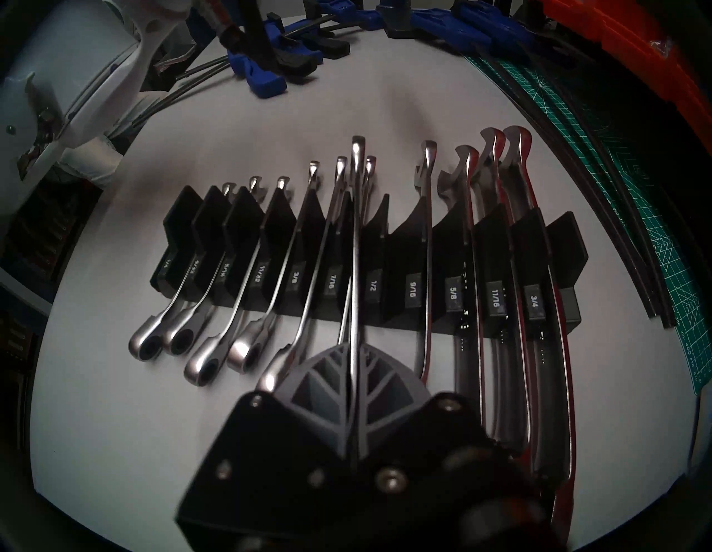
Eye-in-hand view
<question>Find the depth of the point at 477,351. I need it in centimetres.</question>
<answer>11.2 cm</answer>
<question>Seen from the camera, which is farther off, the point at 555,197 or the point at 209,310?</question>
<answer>the point at 555,197</answer>
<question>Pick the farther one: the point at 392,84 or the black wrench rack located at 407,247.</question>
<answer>the point at 392,84</answer>
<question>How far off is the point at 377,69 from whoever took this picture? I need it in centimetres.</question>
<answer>28.9 cm</answer>
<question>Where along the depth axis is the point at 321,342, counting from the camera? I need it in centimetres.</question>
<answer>13.5 cm</answer>
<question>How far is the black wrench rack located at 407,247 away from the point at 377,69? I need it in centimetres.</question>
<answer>27.3 cm</answer>
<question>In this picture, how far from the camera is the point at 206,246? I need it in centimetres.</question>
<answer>13.8 cm</answer>
